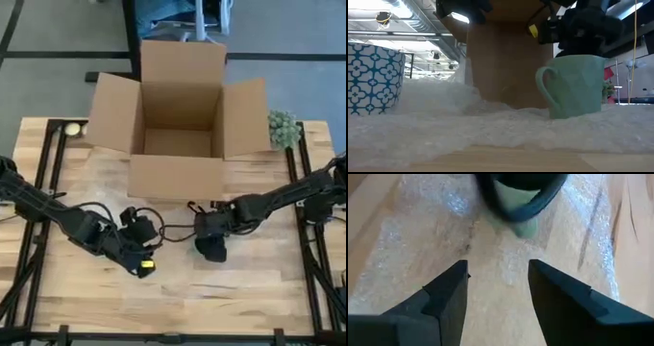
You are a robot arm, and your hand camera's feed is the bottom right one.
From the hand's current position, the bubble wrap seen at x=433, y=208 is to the left.
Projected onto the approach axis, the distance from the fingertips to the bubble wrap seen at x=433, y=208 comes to 20.7 centimeters.
